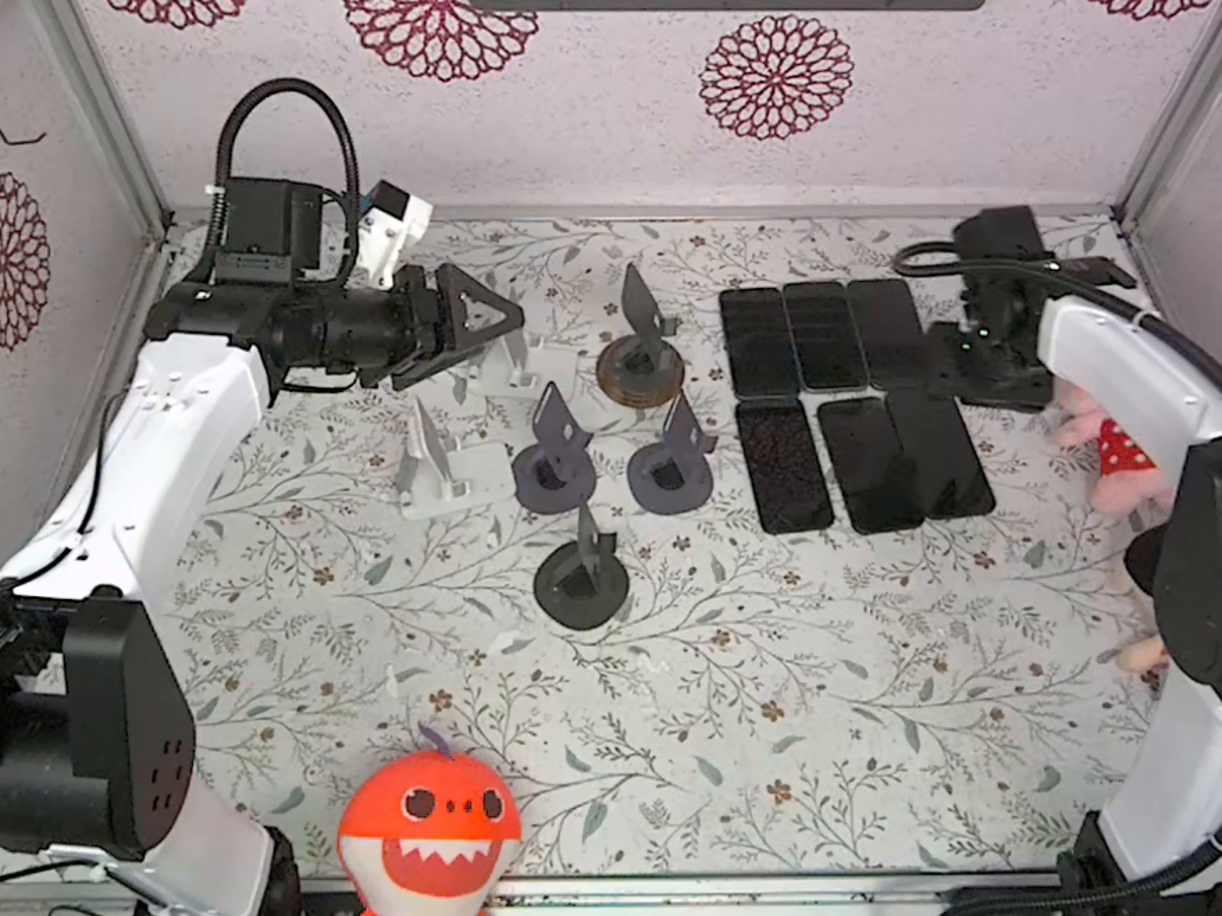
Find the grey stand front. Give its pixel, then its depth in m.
(567, 590), 0.923 m
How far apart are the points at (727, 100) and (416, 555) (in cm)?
60.3
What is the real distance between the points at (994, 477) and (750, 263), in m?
0.35
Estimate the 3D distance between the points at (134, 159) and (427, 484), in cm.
54.6
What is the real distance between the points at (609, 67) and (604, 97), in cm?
4.2
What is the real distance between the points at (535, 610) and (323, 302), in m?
0.38
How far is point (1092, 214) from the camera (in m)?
1.25
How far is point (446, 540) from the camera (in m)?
0.97
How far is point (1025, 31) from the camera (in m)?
1.10
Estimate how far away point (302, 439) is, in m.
1.04
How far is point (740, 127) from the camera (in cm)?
120.9
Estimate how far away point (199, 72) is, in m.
1.13
